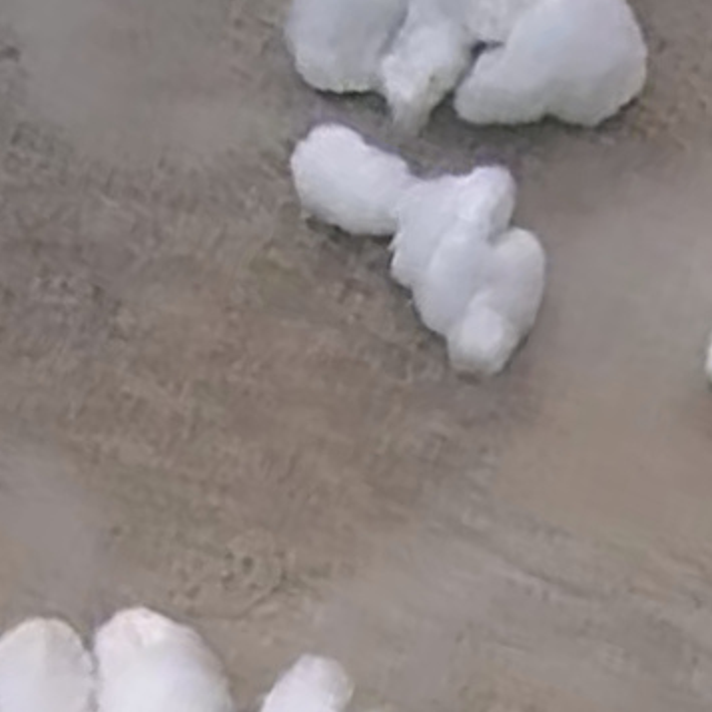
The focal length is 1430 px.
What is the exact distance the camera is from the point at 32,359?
543 mm

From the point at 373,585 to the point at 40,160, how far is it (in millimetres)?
213

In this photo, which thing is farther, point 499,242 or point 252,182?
point 252,182

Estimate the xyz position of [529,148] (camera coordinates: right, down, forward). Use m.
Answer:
(0.067, -0.080, 0.559)

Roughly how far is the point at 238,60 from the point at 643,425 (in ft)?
0.714

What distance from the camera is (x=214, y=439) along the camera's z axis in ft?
1.737

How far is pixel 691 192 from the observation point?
0.553m

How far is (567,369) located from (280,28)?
17.6 centimetres

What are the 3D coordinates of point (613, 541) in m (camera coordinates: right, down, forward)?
(0.092, 0.066, 0.506)

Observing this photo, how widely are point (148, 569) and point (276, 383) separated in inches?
3.25

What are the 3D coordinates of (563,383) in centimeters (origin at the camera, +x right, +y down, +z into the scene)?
(7.7, 1.0, 52.7)

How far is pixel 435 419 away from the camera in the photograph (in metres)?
0.526

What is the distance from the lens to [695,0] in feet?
1.913

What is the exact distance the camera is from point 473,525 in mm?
512

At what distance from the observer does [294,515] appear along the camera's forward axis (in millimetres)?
519

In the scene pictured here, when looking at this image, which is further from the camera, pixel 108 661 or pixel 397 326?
pixel 397 326

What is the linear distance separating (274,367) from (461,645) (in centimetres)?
12.4

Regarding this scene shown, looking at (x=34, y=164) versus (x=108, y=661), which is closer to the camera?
(x=108, y=661)

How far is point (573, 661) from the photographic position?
0.492 m

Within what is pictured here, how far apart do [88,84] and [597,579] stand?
278 mm

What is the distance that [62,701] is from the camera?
1.518ft
